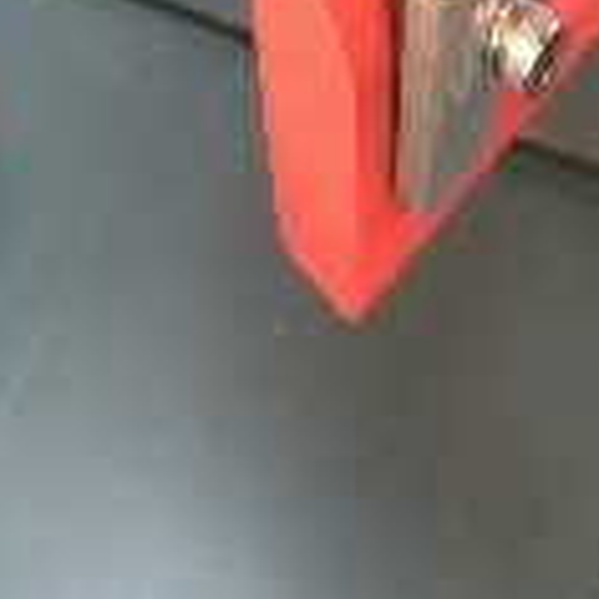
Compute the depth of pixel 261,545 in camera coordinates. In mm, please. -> ~245 mm.
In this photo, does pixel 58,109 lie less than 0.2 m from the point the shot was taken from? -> Nope.
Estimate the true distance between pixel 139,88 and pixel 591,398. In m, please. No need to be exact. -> ~0.19 m.
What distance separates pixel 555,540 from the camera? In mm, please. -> ~245 mm.
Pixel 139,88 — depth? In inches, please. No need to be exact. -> ~13 in.
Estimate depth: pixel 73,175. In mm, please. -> ~302 mm.
